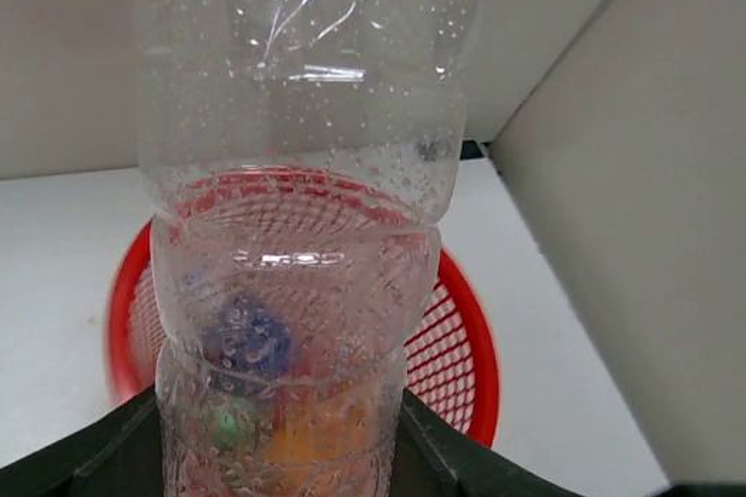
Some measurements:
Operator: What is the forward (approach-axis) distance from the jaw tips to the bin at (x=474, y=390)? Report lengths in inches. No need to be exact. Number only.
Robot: 5
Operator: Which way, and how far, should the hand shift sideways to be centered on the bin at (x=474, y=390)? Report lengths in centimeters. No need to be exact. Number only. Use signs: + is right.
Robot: 13
